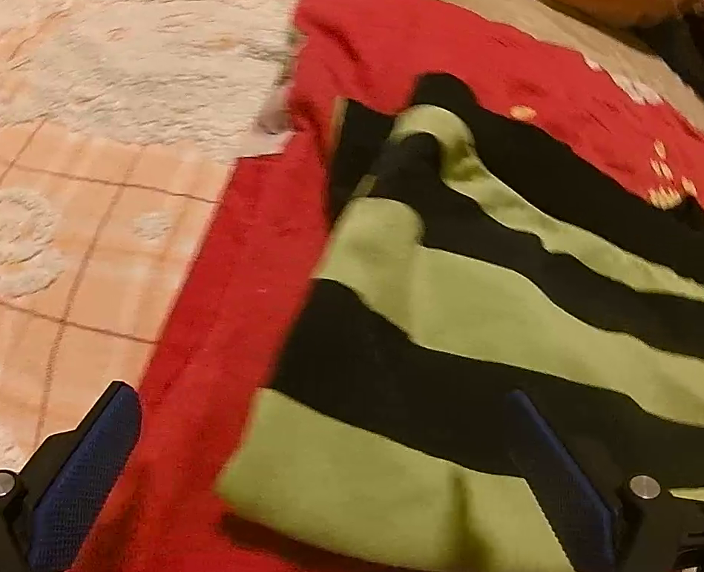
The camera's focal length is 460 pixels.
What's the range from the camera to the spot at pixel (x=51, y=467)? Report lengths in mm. 69
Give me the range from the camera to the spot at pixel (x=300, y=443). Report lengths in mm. 120
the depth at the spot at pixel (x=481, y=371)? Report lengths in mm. 160
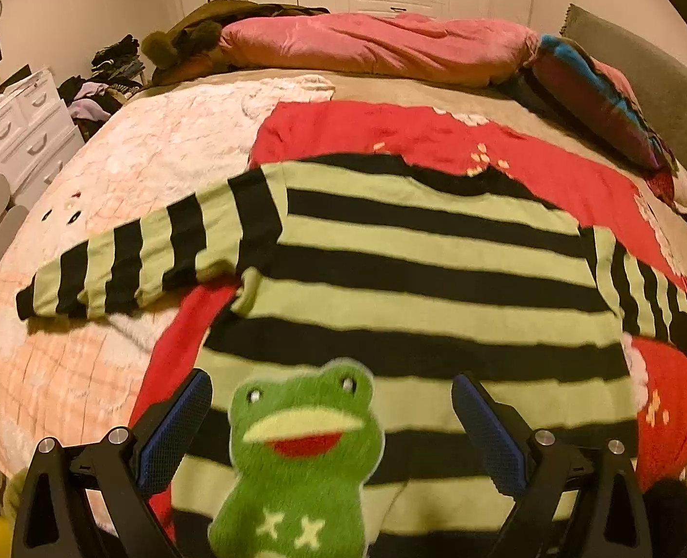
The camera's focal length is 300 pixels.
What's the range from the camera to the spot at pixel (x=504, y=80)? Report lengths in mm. 638
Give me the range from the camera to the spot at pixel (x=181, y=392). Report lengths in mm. 86
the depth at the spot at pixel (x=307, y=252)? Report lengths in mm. 280
